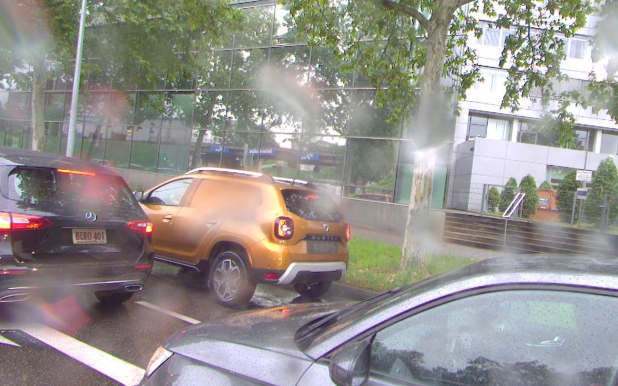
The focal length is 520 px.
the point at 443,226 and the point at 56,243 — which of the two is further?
the point at 443,226

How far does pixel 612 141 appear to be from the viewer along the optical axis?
1708 inches

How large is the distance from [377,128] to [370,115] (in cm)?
153

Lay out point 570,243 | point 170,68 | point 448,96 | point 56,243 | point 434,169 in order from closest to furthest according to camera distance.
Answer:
1. point 56,243
2. point 434,169
3. point 448,96
4. point 570,243
5. point 170,68

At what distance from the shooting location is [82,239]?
5.18 meters

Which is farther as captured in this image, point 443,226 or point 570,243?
point 443,226

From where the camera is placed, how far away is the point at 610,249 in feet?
51.6

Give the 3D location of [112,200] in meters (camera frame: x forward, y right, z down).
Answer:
(5.34, -1.85, 0.08)

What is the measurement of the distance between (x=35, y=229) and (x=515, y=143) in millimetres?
42719

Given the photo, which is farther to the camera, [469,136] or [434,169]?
[469,136]

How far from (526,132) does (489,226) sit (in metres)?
27.9

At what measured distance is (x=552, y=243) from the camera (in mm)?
16682

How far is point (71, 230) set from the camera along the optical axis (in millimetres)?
5125

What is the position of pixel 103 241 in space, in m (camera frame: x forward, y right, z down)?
(5.32, -1.93, 0.45)

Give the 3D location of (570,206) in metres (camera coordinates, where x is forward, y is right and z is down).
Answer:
(21.63, 11.61, 0.58)

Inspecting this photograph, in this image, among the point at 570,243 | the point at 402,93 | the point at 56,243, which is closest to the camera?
the point at 56,243

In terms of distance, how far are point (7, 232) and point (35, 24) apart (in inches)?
584

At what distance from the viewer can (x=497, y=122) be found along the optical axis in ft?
143

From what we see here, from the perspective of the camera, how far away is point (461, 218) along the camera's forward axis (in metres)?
19.5

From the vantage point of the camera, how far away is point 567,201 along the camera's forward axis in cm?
2163

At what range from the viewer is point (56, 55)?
2002 cm

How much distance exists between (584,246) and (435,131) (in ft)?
32.6

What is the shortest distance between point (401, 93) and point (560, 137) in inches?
174
